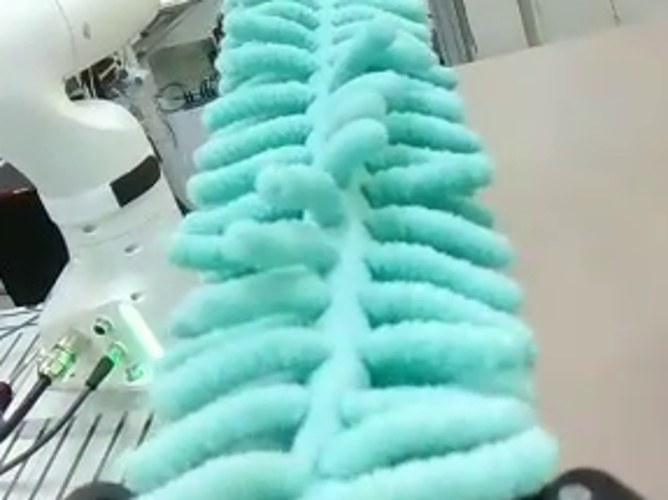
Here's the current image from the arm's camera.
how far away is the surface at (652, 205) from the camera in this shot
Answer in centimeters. Relative to the camera, the surface at (652, 205) sits at a depth of 53.7 cm.
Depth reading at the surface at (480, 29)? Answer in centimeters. The range from the camera to the surface at (480, 29) is 330.6 cm.
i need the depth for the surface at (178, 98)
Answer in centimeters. The surface at (178, 98) lies at roughly 244.1 cm from the camera.
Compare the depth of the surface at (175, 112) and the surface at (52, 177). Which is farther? Of the surface at (175, 112) and the surface at (52, 177), the more distant from the viewpoint is the surface at (175, 112).
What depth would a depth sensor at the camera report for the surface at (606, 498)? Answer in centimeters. The distance between the lens and the surface at (606, 498) is 9.9 cm.
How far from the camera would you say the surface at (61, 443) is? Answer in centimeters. Seen from the camera, the surface at (61, 443) lies at a depth of 74.5 cm.
